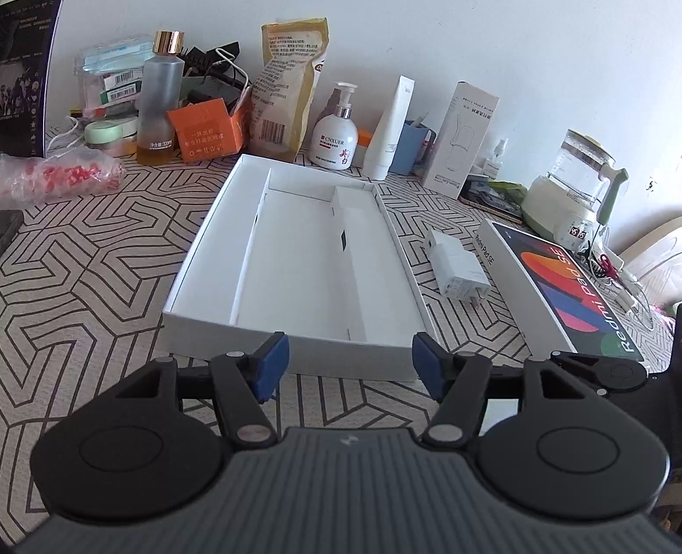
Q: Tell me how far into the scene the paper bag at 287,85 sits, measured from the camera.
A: around 374 millimeters
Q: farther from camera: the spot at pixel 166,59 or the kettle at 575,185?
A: the kettle at 575,185
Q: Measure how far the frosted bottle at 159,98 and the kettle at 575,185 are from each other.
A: around 721 millimeters
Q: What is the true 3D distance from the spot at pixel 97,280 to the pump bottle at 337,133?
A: around 404 millimeters
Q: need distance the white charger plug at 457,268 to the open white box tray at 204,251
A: around 236 millimeters
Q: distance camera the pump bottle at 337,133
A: around 476 millimeters
